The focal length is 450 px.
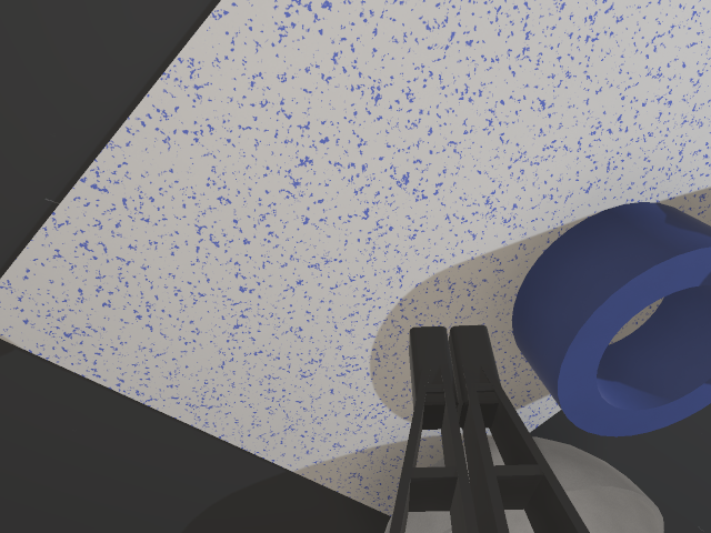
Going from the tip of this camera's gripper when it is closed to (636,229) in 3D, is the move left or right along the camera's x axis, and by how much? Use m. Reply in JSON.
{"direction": "right", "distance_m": 0.102}

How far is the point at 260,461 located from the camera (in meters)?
0.277

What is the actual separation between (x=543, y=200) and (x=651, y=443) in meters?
0.247

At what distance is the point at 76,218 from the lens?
185 mm

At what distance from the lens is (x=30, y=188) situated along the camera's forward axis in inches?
7.06

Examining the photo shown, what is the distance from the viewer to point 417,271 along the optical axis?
0.223 m

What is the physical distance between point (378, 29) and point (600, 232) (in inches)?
5.37

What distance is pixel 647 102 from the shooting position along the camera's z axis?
197 millimetres

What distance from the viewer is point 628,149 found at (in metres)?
0.207

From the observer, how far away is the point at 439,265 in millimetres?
223

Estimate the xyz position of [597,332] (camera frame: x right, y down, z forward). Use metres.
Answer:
(0.106, 0.029, 0.196)

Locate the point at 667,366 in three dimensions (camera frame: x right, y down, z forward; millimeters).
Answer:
(172, 55, 244)

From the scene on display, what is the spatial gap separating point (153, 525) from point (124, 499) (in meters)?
0.032

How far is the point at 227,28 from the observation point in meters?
0.160

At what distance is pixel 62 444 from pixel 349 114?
226mm

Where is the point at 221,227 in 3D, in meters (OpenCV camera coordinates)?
(-0.057, -0.017, 0.196)

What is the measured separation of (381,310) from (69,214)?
5.58 inches

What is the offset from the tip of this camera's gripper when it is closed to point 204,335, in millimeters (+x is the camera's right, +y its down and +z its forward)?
(-98, 13, 96)

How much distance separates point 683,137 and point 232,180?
207 millimetres

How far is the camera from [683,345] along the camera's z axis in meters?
0.242
